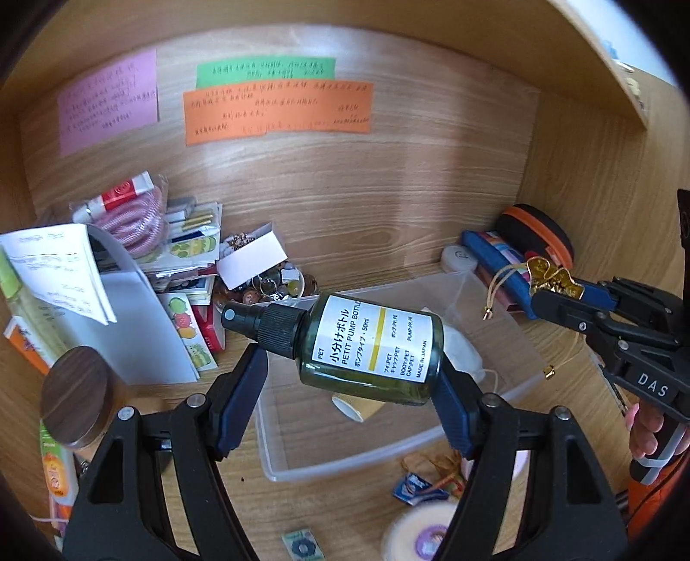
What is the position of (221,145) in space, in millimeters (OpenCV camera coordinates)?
(-133, -143, 235)

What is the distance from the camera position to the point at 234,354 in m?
0.28

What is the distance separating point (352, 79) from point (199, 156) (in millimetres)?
187

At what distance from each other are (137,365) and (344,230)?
309mm

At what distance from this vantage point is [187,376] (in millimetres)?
238

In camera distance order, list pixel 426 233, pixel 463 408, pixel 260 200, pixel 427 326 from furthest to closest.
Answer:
pixel 426 233, pixel 260 200, pixel 427 326, pixel 463 408

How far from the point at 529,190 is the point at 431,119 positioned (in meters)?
0.24

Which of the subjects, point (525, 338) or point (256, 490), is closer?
point (256, 490)

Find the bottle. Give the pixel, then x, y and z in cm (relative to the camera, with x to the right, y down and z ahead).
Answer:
[371, 350], at (0.9, 2.4, 8.9)

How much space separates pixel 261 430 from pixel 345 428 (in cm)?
10.0

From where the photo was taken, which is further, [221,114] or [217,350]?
[217,350]

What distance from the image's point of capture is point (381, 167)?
1.032 ft

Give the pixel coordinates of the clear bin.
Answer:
(388, 449)

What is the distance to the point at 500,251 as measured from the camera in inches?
14.27

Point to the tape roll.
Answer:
(425, 535)

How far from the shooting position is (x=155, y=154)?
20.8 centimetres

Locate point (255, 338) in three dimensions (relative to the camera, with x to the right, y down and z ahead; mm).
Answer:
(-37, 24, 104)

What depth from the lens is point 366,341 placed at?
3.54 inches

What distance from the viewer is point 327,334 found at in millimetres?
91

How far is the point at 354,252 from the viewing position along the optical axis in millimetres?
379
